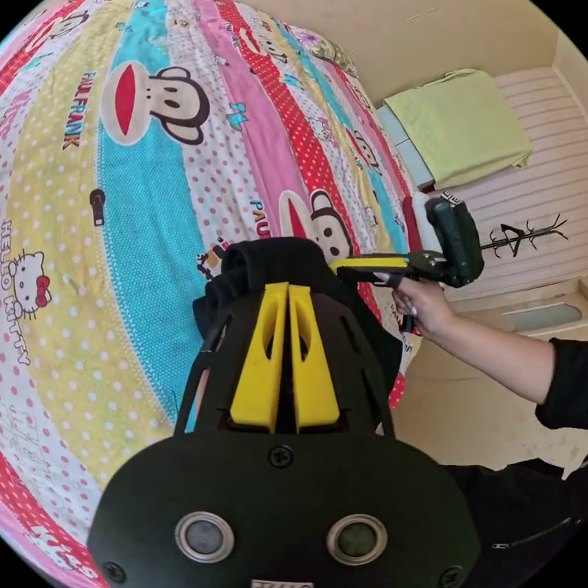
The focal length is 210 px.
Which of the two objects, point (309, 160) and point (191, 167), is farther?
point (309, 160)

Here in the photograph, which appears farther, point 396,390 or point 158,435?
point 396,390

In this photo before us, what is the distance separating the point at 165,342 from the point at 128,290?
6.0 cm

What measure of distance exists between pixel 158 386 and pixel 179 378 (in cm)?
2.3

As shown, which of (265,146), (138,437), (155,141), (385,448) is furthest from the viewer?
(265,146)

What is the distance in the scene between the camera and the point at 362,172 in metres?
0.520

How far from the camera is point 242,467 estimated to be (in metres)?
0.043

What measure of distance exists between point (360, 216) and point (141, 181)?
43.0 cm

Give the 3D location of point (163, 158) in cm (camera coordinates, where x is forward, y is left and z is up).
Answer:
(18.9, 15.3, 15.9)

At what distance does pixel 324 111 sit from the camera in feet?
1.461

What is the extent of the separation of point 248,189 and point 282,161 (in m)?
0.103

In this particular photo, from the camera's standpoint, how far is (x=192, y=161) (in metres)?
0.216

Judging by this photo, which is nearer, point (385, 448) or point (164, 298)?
point (385, 448)

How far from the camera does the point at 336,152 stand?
0.440m

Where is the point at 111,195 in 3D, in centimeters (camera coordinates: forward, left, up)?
(15.0, 18.3, 9.8)

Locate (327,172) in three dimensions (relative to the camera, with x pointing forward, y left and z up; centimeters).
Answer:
(39.7, -7.0, 25.3)

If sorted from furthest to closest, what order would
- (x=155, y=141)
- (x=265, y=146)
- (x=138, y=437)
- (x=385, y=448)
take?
1. (x=265, y=146)
2. (x=155, y=141)
3. (x=138, y=437)
4. (x=385, y=448)

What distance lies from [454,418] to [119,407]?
1404 millimetres

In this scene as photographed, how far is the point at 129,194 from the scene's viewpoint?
0.536 ft

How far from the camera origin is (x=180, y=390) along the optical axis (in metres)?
0.174

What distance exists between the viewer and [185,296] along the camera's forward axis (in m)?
0.199

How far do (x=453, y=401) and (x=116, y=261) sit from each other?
4.987 feet

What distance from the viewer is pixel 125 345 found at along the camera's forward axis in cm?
14.9
